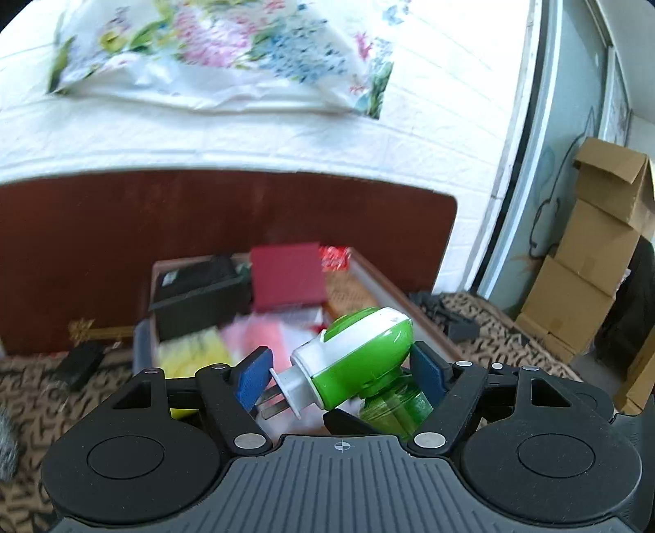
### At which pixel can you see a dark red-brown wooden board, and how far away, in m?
x=123, y=229, 0.306 m

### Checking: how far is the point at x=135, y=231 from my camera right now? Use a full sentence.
The distance from the camera to the point at x=135, y=231 comes out to 0.316 m.

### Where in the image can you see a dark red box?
x=287, y=274

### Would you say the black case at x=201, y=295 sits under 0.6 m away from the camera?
yes

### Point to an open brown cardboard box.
x=385, y=287

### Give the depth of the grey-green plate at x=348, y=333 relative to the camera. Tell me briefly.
I can't find the grey-green plate in this picture.

